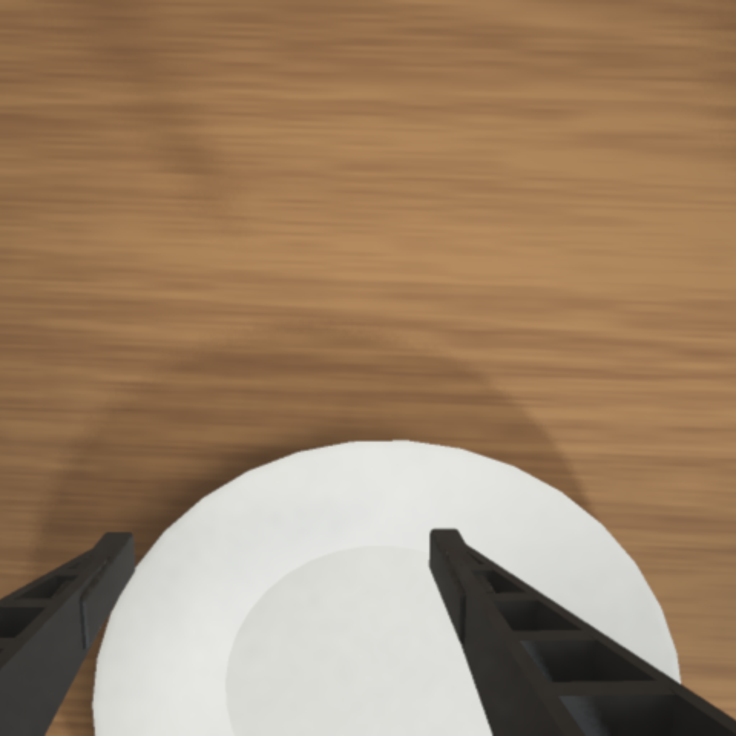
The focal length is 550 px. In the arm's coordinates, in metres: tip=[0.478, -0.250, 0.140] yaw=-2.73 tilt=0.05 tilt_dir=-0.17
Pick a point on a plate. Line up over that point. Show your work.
Plate: pixel (347, 597)
Going straight down, the gripper lands at: (293, 498)
Offset right in the picture ≈ 0.021 m
Offset up in the picture ≈ -0.047 m
Picture right, in the arm's axes = (cos(yaw), sin(yaw)) = (cos(-2.73), sin(-2.73)) = (-0.916, -0.400)
Picture up, in the arm's axes = (-sin(yaw), cos(yaw)) = (0.400, -0.916)
Move = offset right × picture right + offset up × picture up = 0.021 × (-0.916, -0.400) + (-0.047) × (0.400, -0.916) = (-0.038, 0.035) m
Target = tip + move = (0.478, -0.250) + (-0.038, 0.035) = (0.440, -0.215) m
Distance to move = √((-0.038)² + 0.035²) = 0.052 m
Already lined up (within 0.02 m)? 0.052 ≥ 0.02, so no
